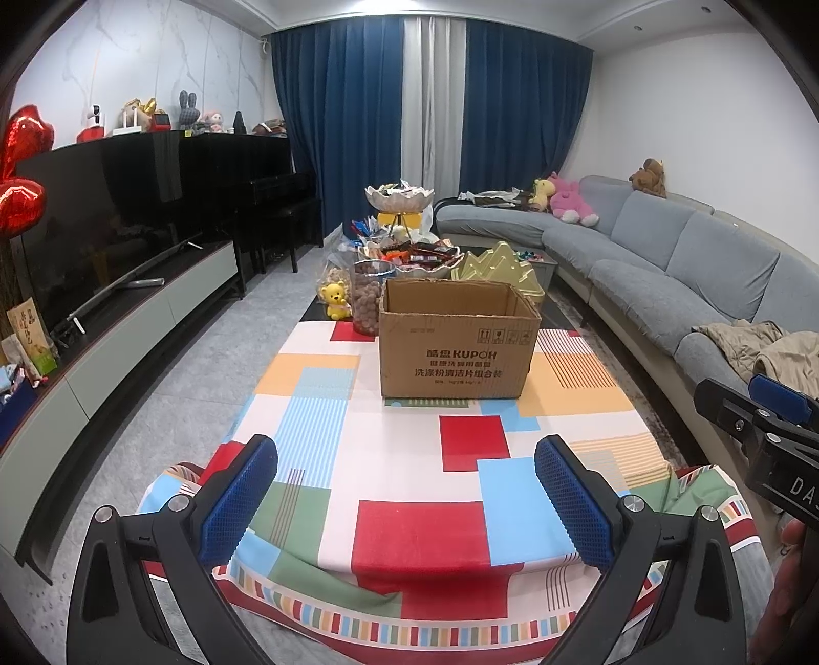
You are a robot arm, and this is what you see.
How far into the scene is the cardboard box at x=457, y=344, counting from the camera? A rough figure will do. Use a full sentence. In camera coordinates, the cardboard box at x=457, y=344 has a depth of 434 mm.
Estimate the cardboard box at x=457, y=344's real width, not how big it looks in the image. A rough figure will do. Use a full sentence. Width-wise, the cardboard box at x=457, y=344 comes in at 227 mm.
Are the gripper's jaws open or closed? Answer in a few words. Wide open
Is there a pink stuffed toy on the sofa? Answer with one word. Yes
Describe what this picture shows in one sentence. A two-jawed gripper with blue pads faces a table in a living room, with a cardboard box on a colorful patchwork-patterned tablecloth, a grey sofa on the right and a long black-topped TV cabinet on the left.
